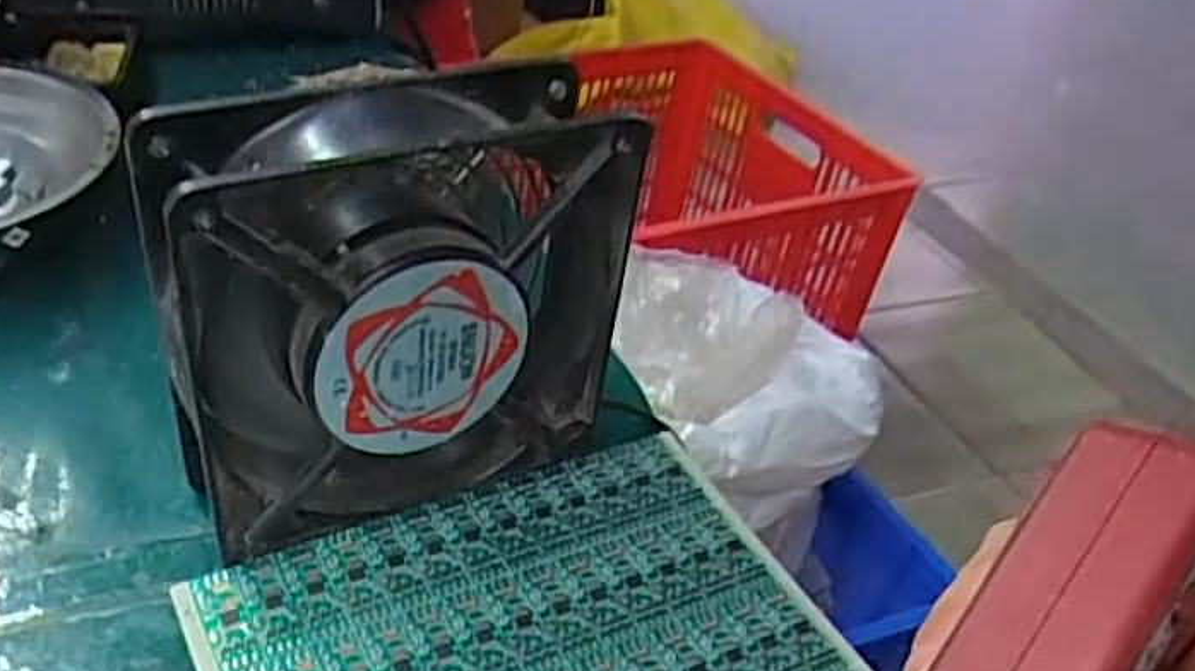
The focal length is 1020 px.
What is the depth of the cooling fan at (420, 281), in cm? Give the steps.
Edge pixels: (124, 159), (649, 159)
Physical size ≈ 14.3 cm
Apparent size = 649 - 124 = 525 px
Distance from the camera = focal length * physical size / apparent size = 1020 * 14.3 / 525 = 27.8 cm
